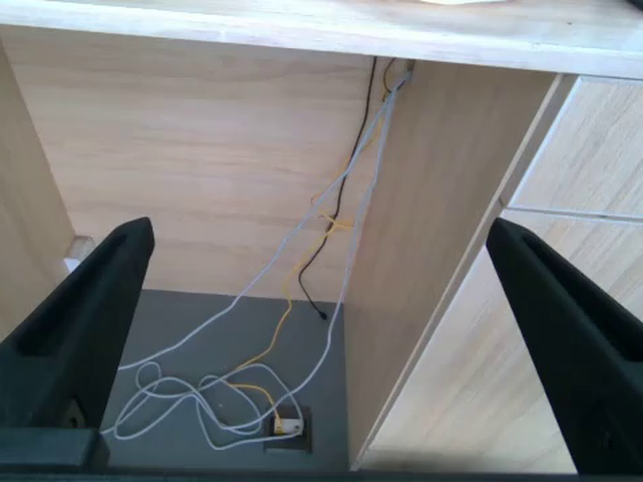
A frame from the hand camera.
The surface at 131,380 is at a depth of 112 centimetres.
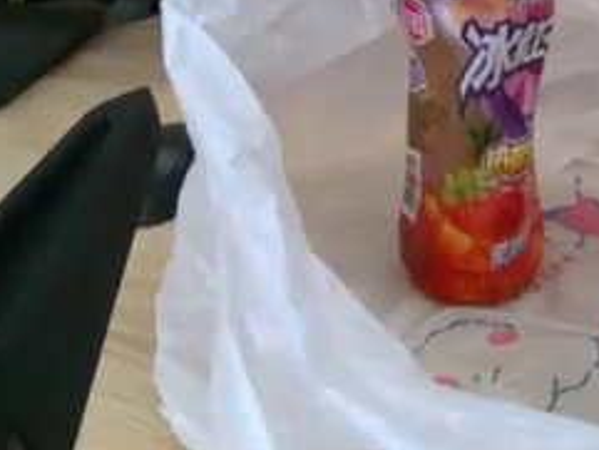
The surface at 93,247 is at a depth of 10 centimetres.
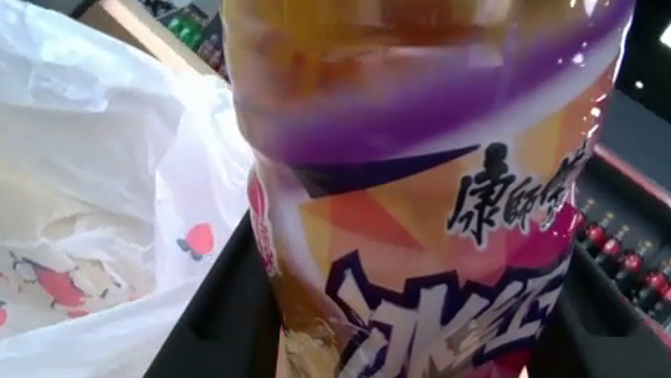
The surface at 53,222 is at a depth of 44 centimetres.
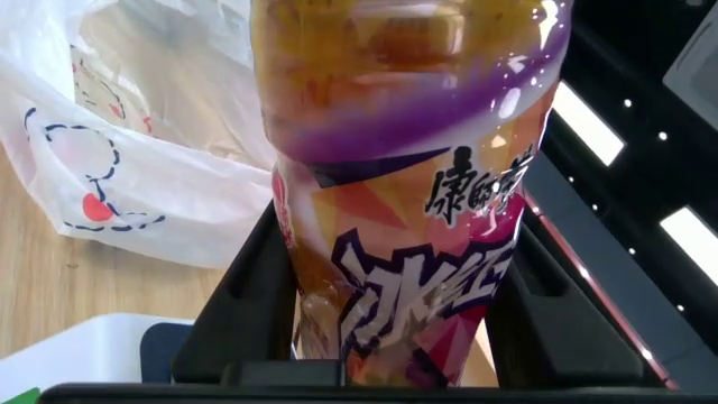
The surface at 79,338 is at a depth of 12 centimetres.
